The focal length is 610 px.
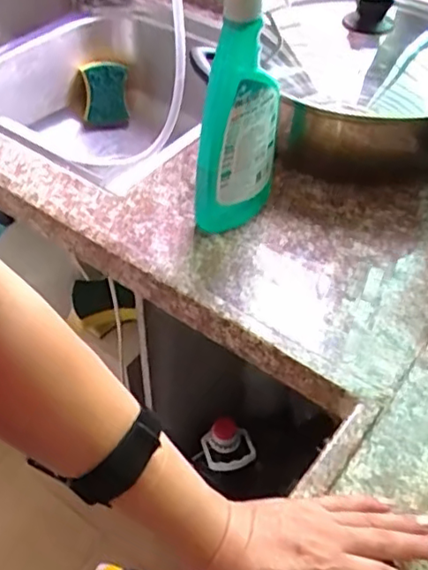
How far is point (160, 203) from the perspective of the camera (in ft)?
2.160

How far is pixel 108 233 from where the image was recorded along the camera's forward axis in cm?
62.3

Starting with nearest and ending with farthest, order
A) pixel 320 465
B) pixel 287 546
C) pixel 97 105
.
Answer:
pixel 287 546
pixel 320 465
pixel 97 105

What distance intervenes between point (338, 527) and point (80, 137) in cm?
80.8

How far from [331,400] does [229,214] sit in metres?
0.218

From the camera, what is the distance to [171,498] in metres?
0.372

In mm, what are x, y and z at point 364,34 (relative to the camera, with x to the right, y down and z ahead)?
(157, -261, 648)

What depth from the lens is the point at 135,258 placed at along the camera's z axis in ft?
1.941

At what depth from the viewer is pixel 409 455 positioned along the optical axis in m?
0.480

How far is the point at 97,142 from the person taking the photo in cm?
99.8

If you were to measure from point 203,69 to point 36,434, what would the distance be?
1.438 ft

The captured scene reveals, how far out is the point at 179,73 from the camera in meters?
0.777

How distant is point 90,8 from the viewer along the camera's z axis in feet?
3.175

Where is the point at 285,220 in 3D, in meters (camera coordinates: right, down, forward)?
(0.075, -0.068, 0.644)

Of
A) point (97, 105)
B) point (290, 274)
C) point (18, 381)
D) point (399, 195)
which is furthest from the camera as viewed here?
point (97, 105)

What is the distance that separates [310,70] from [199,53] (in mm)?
224

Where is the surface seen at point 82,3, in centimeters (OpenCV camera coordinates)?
(-20.9, -44.6, 98.2)

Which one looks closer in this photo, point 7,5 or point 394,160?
point 394,160

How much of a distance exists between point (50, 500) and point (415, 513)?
3.223ft

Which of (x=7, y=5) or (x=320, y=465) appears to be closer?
(x=320, y=465)

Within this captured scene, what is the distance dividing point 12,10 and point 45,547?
1.004 metres

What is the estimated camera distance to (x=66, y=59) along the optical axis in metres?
0.929
